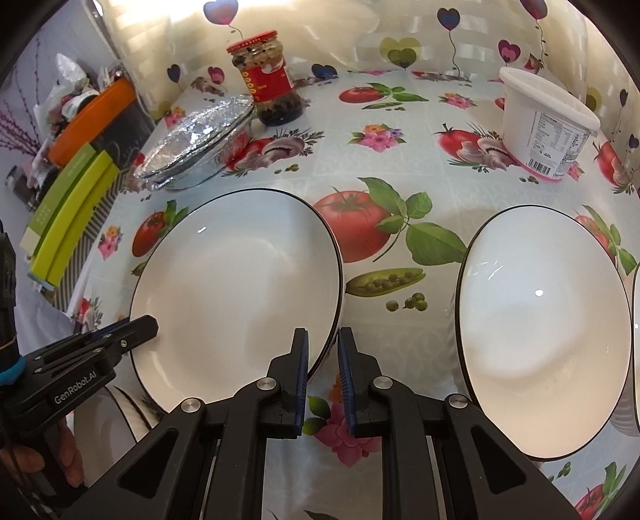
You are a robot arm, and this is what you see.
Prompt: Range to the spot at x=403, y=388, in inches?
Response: About 2.9 in

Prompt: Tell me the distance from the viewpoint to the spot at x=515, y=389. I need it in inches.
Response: About 4.0 in

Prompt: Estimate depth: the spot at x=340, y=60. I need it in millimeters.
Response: About 313 mm

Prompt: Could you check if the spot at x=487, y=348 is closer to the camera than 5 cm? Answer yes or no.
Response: No

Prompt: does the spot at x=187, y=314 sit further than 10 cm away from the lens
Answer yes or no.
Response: Yes

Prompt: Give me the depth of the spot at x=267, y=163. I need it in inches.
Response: About 9.7 in

